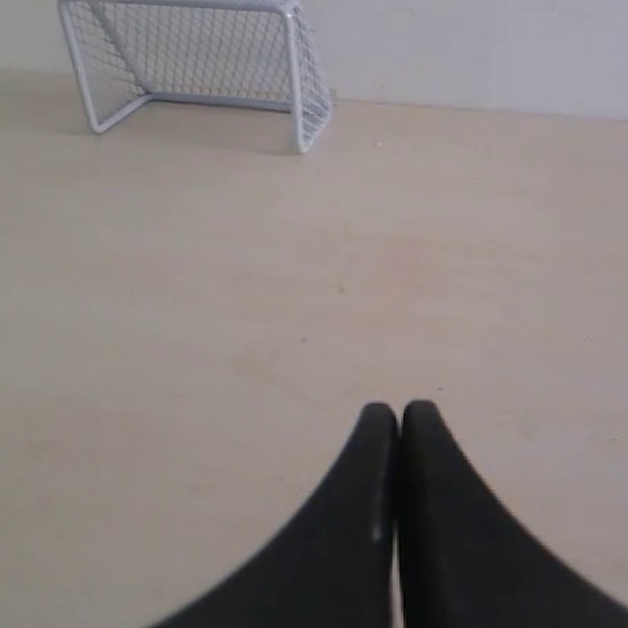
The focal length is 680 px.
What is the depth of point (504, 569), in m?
0.069
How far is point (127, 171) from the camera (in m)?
0.583
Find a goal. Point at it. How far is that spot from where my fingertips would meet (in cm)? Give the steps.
Where the fingertips would meet: at (402, 451), depth ~ 12.0 cm
Goal: at (142, 48), depth ~ 68.0 cm
Forward = object depth - fingertip depth = 68.0 - 12.0 = 56.0 cm
Right of the fingertips ~ -26.1 cm
Down from the fingertips ~ -25.3 cm
Straight-line distance = sqrt(forward**2 + right**2 + down**2) = sqrt(56.0**2 + (-26.1)**2 + (-25.3)**2) = 66.8 cm
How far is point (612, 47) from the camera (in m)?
0.628
